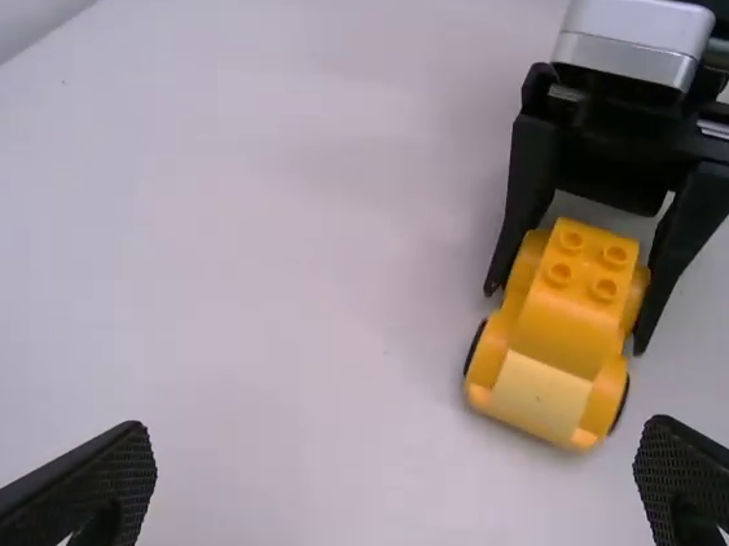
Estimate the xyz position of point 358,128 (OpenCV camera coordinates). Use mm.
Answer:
(-4, -92, 321)

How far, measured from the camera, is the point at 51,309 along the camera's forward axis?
0.250m

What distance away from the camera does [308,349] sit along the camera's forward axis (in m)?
0.231

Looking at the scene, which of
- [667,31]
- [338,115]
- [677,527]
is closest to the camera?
[677,527]

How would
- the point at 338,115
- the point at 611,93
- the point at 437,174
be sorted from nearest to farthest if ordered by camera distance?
the point at 611,93 → the point at 437,174 → the point at 338,115

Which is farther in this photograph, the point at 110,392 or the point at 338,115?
the point at 338,115

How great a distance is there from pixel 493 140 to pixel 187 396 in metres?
0.226

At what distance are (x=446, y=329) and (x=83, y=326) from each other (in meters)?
0.170

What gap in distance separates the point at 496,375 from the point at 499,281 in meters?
0.050

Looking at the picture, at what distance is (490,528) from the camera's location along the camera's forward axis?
18.4 cm

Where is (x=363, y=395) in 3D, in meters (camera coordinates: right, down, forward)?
(0.000, 0.052, 0.218)

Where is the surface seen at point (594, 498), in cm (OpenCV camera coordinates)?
(8.8, 8.6, 18.8)

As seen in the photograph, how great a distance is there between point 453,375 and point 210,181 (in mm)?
179

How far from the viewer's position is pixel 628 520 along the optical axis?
0.183m

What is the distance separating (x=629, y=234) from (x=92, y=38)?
410 mm

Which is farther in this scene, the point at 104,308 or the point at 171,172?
the point at 171,172

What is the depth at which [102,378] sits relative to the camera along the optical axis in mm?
228

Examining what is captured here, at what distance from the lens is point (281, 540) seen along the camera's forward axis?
0.187 meters

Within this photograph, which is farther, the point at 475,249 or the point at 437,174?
the point at 437,174

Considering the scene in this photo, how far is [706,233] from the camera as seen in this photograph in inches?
7.20

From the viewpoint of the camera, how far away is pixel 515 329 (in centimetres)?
18.5

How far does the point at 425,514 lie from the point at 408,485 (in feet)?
0.039

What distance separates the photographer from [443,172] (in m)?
0.295
